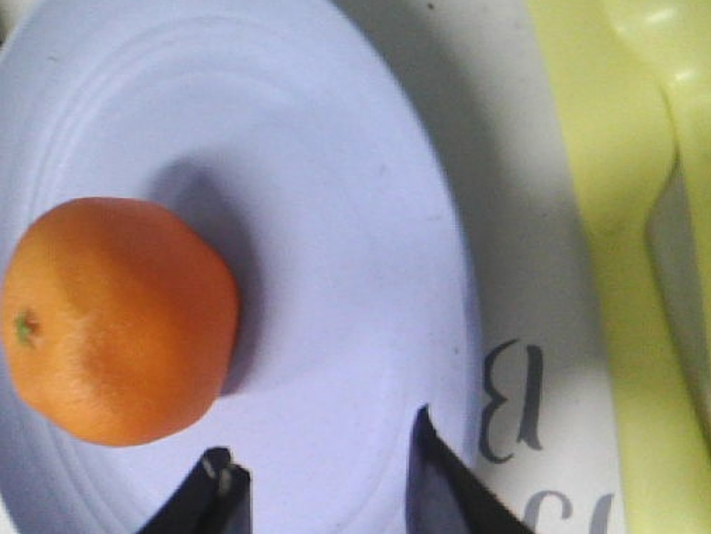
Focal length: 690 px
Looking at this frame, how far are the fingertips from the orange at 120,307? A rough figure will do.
about 0.08 m

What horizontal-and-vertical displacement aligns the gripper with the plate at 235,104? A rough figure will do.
left by 0.03 m, up by 0.05 m

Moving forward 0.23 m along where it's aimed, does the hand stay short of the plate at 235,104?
no

